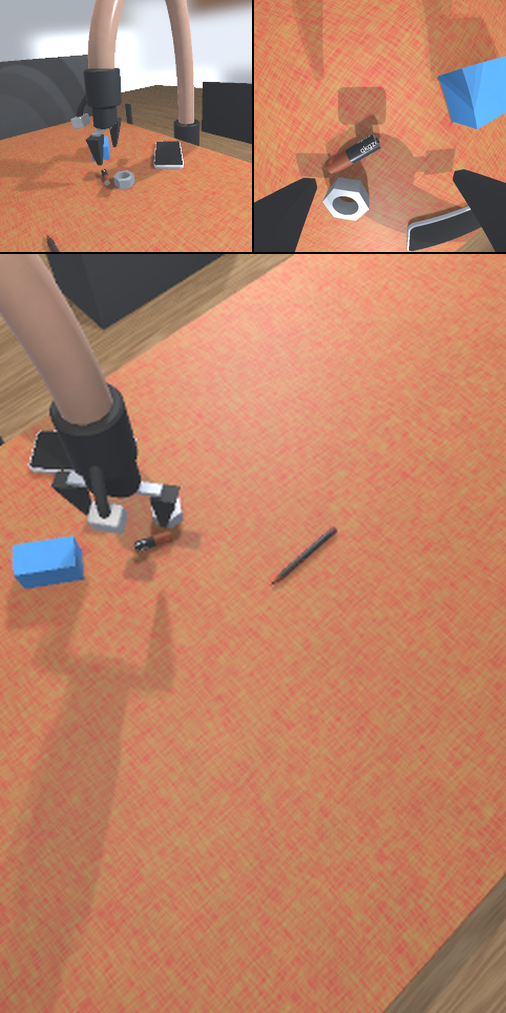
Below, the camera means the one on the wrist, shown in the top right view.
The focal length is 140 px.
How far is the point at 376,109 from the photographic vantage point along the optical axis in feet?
0.394

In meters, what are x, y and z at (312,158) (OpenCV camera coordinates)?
(-0.066, 0.032, 0.125)

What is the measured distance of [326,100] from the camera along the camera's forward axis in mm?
116

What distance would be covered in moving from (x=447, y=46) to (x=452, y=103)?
0.190 ft

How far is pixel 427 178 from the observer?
135mm

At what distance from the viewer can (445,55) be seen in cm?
11.4

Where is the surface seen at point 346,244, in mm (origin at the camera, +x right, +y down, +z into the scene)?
(-46, 173, 151)

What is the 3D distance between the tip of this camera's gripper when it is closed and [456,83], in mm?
86

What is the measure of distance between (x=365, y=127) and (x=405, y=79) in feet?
0.179

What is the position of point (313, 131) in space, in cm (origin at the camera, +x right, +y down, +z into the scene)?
(-6.1, 0.5, 12.0)

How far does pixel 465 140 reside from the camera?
0.131 meters

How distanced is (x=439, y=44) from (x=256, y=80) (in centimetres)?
19.3

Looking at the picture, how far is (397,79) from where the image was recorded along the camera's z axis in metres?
0.117

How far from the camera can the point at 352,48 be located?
0.359 ft

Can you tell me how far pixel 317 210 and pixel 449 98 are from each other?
0.187 m

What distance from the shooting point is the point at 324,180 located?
13.0 centimetres

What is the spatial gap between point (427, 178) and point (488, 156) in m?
0.087

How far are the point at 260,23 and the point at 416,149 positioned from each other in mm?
231

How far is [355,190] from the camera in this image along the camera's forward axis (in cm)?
11.3
